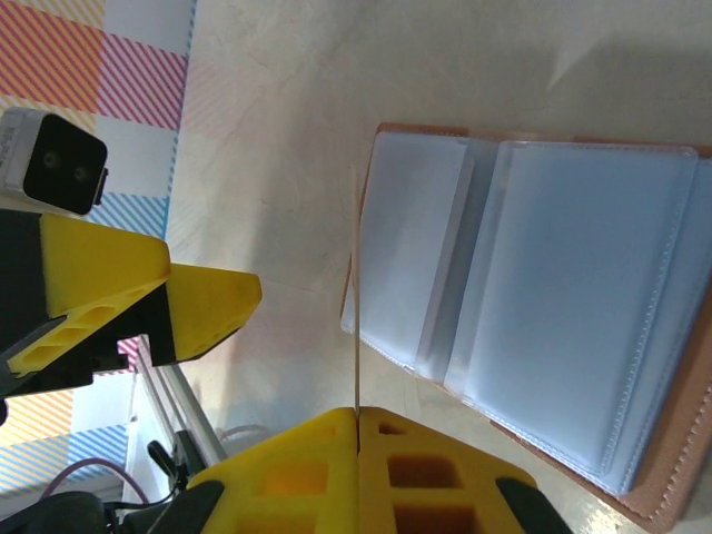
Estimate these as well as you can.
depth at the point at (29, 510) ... 31.6 centimetres.
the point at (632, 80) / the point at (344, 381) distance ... 18.4 centimetres.
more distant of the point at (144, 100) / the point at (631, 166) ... The point at (144, 100).
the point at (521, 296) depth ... 14.6 centimetres.
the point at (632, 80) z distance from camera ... 13.1 centimetres.
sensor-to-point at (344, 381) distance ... 24.0 centimetres.
